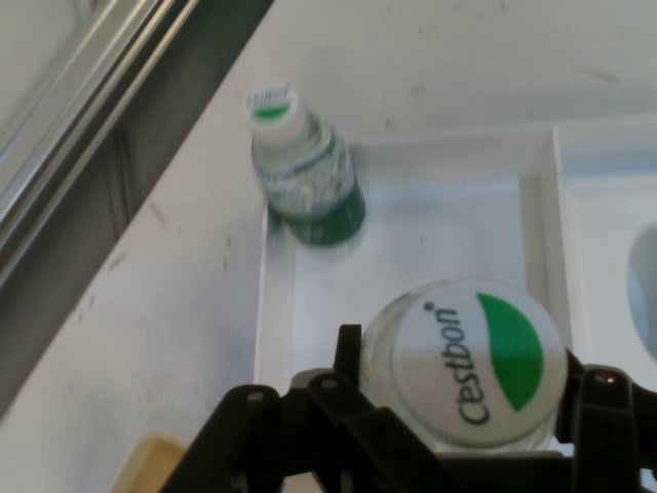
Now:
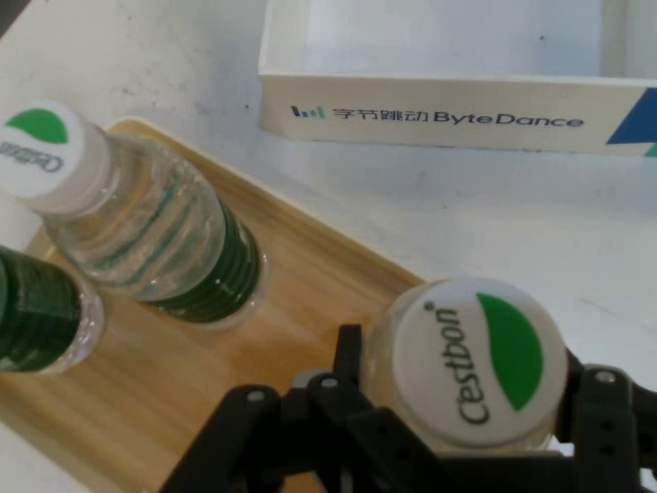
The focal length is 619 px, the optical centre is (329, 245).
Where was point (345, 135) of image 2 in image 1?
hidden
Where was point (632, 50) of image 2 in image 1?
hidden
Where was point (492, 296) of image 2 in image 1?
moved
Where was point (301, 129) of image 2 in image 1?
hidden
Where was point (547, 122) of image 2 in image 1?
hidden
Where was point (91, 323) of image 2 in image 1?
out of view
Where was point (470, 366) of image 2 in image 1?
moved
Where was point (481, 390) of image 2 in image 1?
moved
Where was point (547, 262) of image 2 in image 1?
out of view
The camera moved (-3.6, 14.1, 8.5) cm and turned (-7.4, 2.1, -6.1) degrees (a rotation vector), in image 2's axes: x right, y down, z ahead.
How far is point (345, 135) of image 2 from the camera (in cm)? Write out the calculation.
Match in image 1: hidden, so can't triangulate
Depth by eye ~ 36.3 cm
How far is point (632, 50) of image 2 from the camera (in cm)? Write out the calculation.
Match in image 1: hidden, so can't triangulate
Depth by eye ~ 33.4 cm
